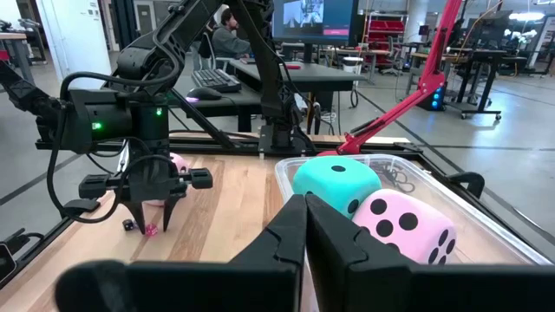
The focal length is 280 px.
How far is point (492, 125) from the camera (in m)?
3.904
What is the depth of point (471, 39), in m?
3.722
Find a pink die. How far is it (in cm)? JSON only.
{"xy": [401, 220], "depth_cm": 26.4}
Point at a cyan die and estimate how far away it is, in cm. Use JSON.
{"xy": [336, 178], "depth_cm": 30.7}
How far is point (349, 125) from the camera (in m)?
3.422
